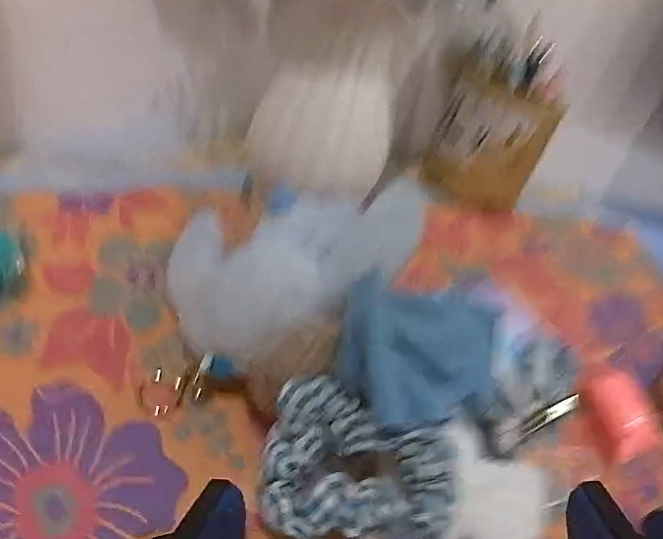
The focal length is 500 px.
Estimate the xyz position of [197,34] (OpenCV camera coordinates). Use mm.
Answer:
(-106, -181, 339)

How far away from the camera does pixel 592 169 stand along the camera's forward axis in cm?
55.4

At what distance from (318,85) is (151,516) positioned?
9.28 inches

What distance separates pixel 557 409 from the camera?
24.3 cm

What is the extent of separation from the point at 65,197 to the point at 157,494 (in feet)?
0.702

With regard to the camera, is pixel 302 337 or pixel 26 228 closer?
pixel 302 337

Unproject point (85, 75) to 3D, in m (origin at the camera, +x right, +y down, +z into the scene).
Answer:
(-0.191, -0.155, 0.328)

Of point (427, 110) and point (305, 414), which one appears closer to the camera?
point (305, 414)

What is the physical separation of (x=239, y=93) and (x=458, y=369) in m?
0.294

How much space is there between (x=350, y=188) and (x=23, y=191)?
225mm

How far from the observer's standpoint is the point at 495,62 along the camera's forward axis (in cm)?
38.3

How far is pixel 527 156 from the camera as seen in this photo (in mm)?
391

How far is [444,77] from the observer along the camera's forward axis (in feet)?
1.390

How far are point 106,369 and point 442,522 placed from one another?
0.552ft

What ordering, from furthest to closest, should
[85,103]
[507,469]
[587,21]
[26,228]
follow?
[587,21] > [85,103] > [26,228] > [507,469]

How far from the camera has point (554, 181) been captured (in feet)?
1.813

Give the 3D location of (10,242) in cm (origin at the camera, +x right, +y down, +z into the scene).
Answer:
(-17.7, -2.3, 23.3)

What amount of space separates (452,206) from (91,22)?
332 mm

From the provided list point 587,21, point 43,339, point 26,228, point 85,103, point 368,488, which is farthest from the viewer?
point 587,21

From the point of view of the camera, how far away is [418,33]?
0.389m

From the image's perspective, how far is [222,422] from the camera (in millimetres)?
216

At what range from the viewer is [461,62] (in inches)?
16.31

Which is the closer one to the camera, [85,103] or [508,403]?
[508,403]
